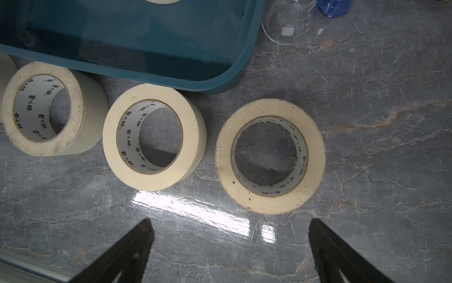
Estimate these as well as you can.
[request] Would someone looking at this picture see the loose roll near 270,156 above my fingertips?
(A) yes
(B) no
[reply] A
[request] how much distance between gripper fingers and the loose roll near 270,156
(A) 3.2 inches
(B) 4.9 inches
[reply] B
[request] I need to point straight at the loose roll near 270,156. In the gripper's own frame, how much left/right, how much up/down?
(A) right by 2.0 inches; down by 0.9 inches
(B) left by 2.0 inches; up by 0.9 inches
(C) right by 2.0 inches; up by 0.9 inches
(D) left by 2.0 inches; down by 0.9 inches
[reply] A
